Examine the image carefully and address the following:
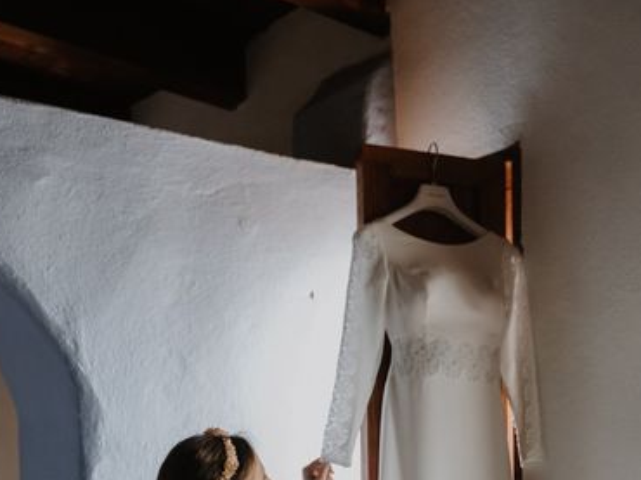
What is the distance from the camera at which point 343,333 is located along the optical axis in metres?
2.79

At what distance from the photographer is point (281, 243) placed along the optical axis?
124 inches

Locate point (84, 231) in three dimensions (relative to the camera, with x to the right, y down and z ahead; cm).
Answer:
(-60, -2, 278)

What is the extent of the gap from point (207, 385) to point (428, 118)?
115cm

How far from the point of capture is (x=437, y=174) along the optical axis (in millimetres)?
2945

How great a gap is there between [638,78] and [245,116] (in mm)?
2199

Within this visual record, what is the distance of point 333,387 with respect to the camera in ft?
9.89

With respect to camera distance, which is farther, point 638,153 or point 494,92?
point 494,92

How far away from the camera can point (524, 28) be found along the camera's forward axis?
123 inches

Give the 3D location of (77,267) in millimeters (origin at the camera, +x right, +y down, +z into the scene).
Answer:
(-609, 70, 2765)

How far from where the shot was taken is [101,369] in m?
2.78

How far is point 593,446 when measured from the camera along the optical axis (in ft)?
9.15

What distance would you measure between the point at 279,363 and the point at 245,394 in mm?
142

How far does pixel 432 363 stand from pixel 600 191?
0.64 meters

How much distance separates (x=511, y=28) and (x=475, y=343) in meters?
0.97

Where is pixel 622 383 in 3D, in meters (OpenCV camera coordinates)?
(0.77, 0.37, 2.72)

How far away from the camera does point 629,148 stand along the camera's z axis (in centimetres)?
275

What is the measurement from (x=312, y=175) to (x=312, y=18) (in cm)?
116

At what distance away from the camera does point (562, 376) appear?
9.47 feet

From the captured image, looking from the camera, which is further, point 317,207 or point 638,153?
point 317,207
